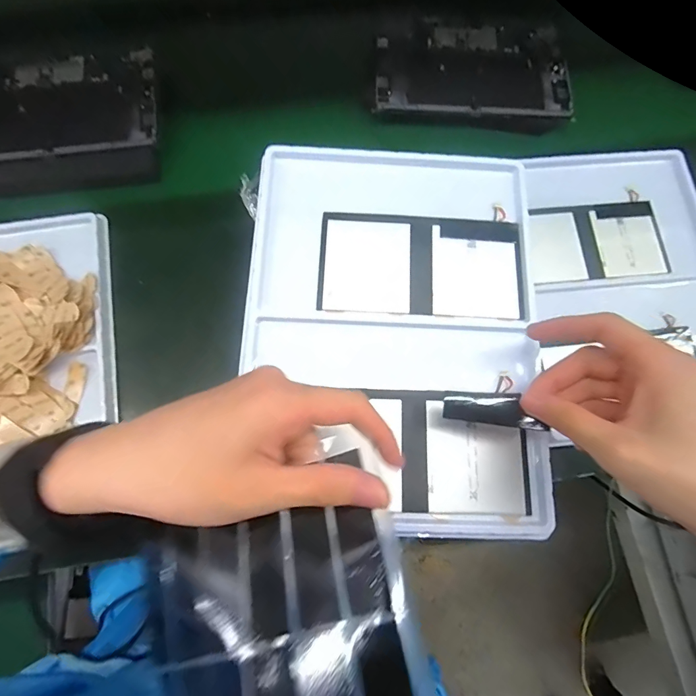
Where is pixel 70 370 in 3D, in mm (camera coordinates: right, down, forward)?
(-290, 23, 402)

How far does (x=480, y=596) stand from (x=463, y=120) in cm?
111.8

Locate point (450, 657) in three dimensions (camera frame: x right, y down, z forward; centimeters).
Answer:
(27.0, 81.5, 101.4)

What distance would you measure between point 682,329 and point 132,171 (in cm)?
66.1

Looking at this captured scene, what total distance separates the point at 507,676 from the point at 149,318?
1.229 metres

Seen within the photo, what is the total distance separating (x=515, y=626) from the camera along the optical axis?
1.014 metres

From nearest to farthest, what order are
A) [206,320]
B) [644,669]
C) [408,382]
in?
[408,382] < [206,320] < [644,669]

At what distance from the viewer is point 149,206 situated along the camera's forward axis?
18.40 inches

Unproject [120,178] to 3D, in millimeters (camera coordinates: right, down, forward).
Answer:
(-277, -207, 469)

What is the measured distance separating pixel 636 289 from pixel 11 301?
2.229ft

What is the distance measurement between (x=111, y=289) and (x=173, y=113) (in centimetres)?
24.1

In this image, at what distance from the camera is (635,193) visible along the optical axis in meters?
0.458

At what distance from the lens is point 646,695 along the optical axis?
0.886m

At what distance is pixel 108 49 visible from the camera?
0.504m

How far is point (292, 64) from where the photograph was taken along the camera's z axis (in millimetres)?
540

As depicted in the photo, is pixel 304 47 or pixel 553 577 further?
pixel 553 577

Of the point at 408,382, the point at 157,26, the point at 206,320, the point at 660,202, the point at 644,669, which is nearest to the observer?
the point at 408,382

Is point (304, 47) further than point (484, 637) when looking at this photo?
No

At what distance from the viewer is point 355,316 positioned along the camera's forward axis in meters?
0.322

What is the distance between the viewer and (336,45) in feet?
1.745

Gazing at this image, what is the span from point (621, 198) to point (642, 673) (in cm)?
111.9

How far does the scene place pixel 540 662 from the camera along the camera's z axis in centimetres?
98.5

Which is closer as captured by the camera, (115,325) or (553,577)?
(115,325)
